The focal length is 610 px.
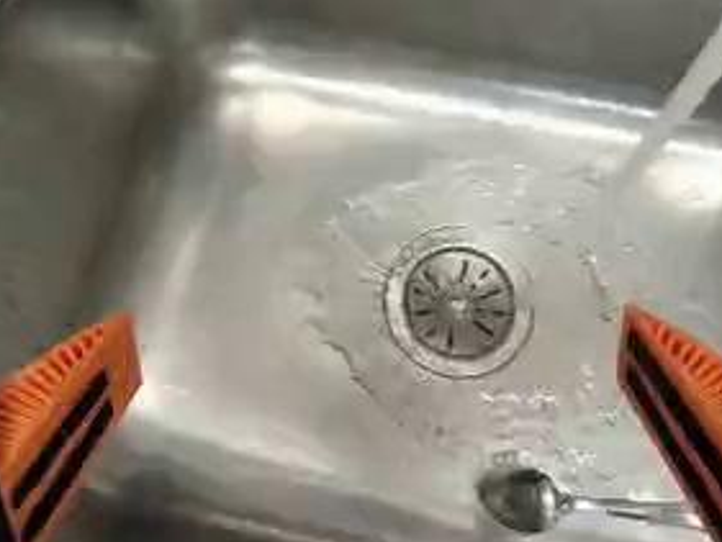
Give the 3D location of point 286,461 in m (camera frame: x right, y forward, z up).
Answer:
(-0.052, 0.447, -0.131)

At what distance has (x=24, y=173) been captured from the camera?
0.324m

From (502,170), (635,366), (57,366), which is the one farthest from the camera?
(502,170)

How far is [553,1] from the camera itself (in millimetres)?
384

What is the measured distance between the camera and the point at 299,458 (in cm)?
44.8

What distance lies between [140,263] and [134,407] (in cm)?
10.1

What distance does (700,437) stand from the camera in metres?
0.140

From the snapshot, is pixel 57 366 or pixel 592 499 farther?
pixel 592 499

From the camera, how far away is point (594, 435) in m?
0.446

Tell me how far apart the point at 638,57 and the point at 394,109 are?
185 millimetres

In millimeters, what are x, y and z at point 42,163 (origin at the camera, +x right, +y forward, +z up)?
(-175, 333, 59)

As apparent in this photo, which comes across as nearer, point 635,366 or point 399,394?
point 635,366

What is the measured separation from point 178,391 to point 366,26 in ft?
0.985

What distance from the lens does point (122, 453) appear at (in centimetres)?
44.1

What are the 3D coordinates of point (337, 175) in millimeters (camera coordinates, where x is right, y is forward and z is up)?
(-19, 483, 76)

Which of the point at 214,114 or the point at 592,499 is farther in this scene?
the point at 214,114

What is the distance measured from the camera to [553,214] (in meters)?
0.472

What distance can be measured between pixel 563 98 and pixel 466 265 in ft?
0.494

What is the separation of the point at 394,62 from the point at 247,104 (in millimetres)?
123

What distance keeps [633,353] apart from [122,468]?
0.372 meters

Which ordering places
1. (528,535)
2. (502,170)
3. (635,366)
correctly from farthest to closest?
1. (502,170)
2. (528,535)
3. (635,366)

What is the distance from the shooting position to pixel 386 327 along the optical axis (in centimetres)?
47.0

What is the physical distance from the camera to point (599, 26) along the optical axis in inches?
15.57
